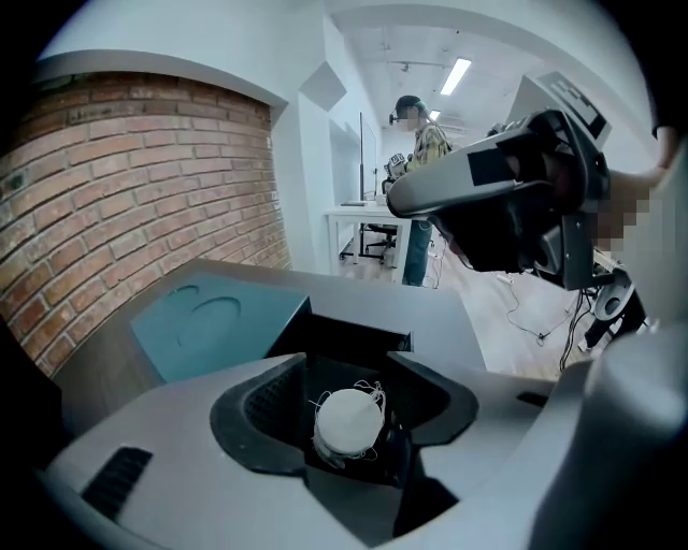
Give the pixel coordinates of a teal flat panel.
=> 211,322
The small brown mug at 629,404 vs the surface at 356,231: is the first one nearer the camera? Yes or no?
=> No small brown mug in this image.
